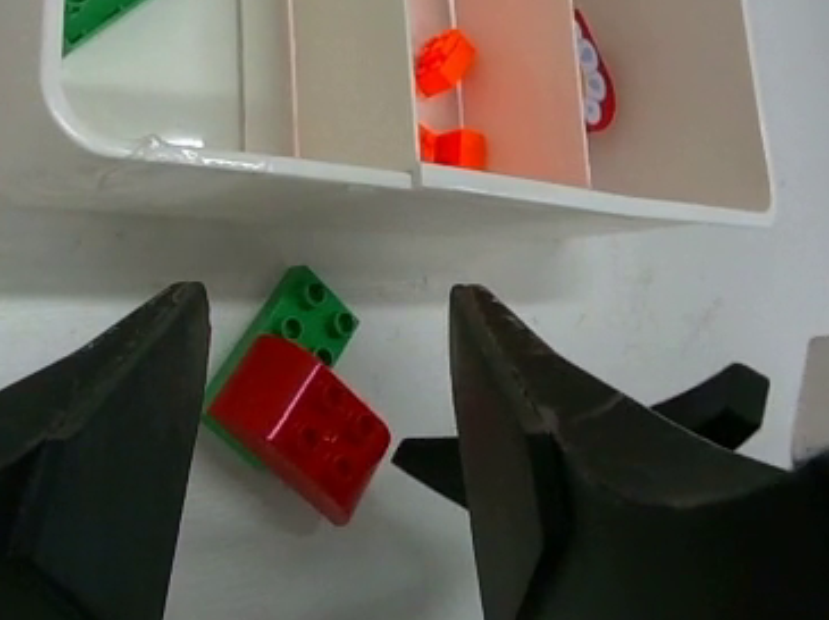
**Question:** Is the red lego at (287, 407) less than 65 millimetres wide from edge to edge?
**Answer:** Yes.

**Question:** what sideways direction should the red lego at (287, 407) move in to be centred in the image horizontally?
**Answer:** right

